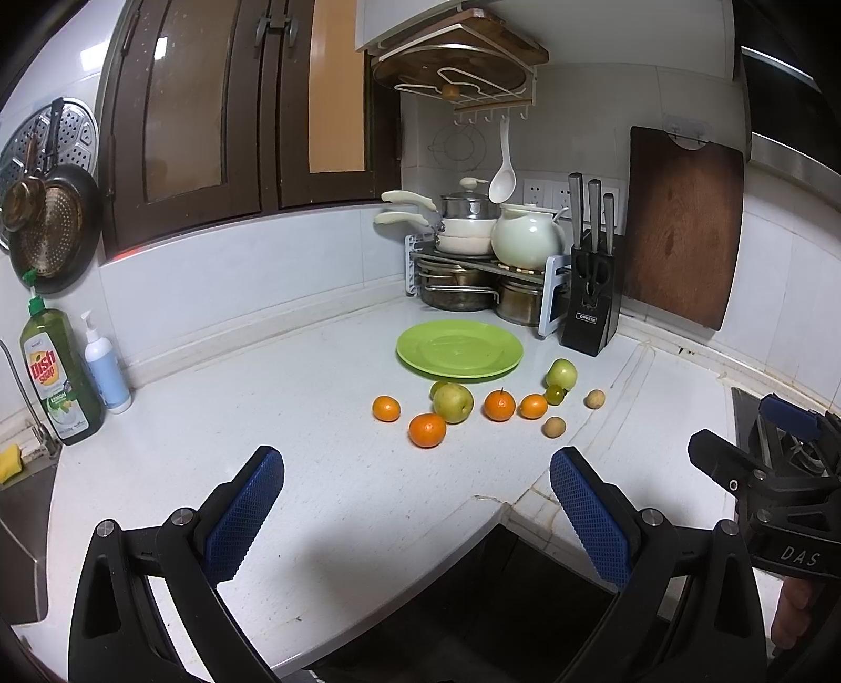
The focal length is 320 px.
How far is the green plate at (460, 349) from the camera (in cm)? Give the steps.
True size: about 21.9 cm
Opposite edges: (396, 347), (523, 351)
Size in the image = sqrt((523 - 396)^2 + (351 - 347)^2) = 127 px
Distance = focal length * true size / size in the image = 320 * 21.9 / 127 = 55.2 cm
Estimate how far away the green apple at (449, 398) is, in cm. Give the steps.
True size: about 5.0 cm
Opposite edges: (437, 388), (468, 415)
Size in the image = sqrt((468 - 437)^2 + (415 - 388)^2) = 41 px
Distance = focal length * true size / size in the image = 320 * 5.0 / 41 = 39.0 cm
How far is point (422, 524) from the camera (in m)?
0.270
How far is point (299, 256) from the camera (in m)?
0.644
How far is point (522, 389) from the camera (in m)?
0.469
